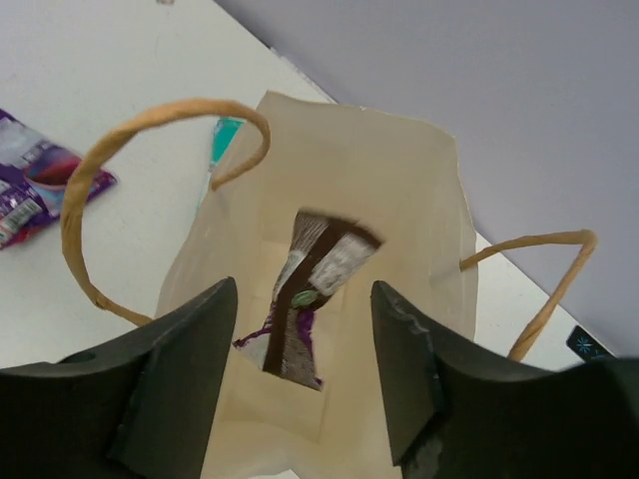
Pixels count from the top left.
Query: Check whether the distance from the camera to point x=166, y=398 is below 0.05 m. Reply YES or NO.
Result: NO
Query: hey which is further back, point x=481, y=366 or point x=75, y=63
Result: Point x=75, y=63 is deeper.
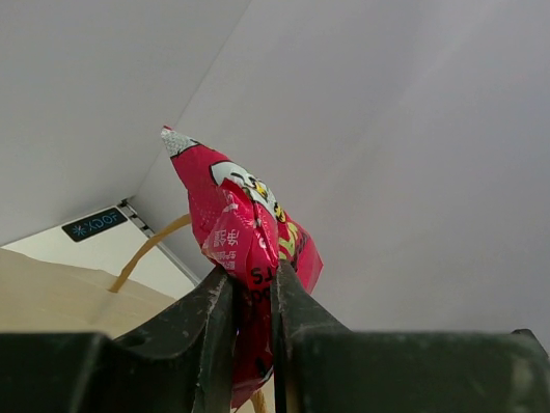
Query: Check whether the distance from the camera to point x=266, y=60 is below 0.8 m. Reply YES or NO.
Result: YES
Query: hey which is further back, point x=93, y=380 or point x=314, y=70
Result: Point x=314, y=70 is deeper.
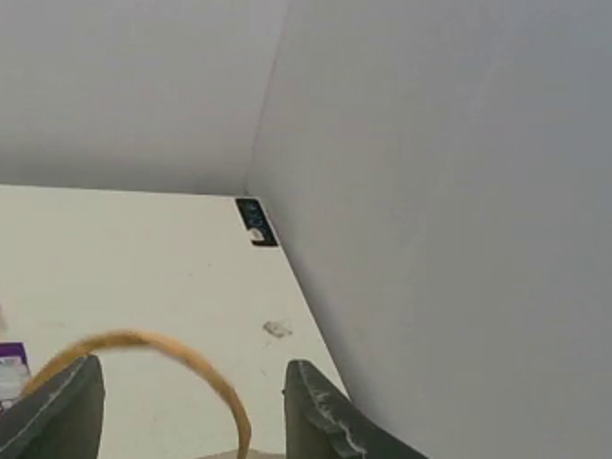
Query: Check whether the distance from the camera to point x=0, y=356 is below 1 m. Reply YES or NO.
Result: YES
Query: hey which is further back, point x=183, y=70 or point x=53, y=257
Result: Point x=183, y=70 is deeper.
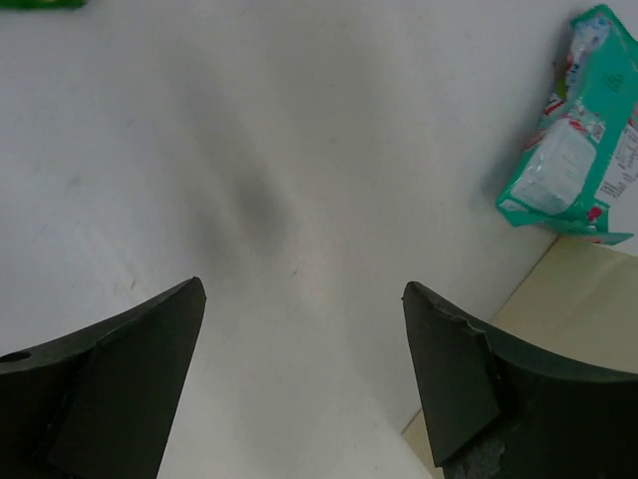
Query: Check whether the distance from the camera to point x=54, y=176 is below 0.5 m. Reply YES or NO.
Result: YES
Query: hey which is further back, point x=539, y=123 or point x=318, y=127
Result: Point x=539, y=123 is deeper.
